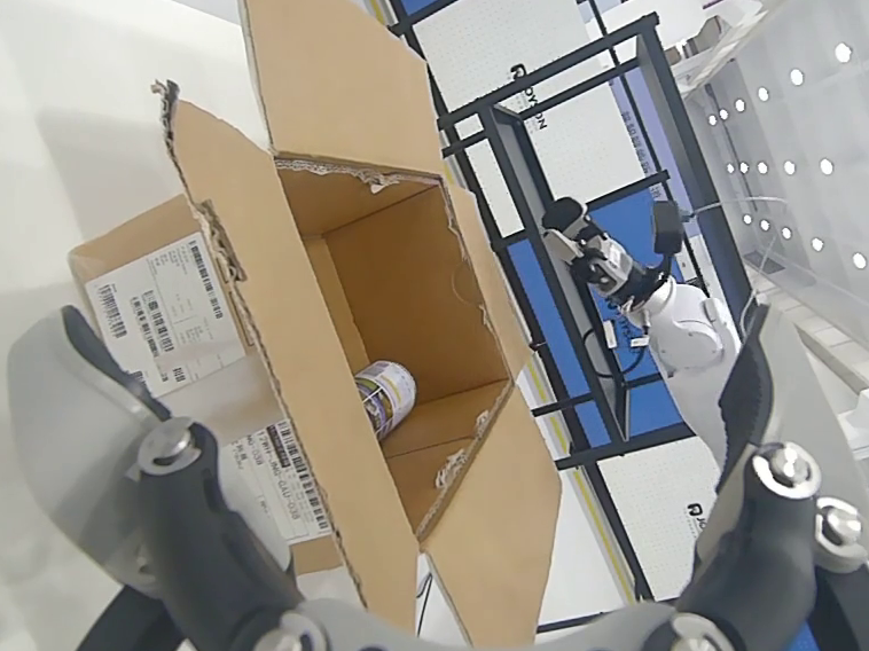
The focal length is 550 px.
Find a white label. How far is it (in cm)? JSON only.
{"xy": [166, 323], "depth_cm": 31.8}
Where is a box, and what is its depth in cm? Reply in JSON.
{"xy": [350, 256], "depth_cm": 61.8}
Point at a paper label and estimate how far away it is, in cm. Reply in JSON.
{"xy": [268, 457], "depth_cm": 29.6}
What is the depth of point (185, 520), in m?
0.07
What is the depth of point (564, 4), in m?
3.03
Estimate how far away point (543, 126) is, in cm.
321.3
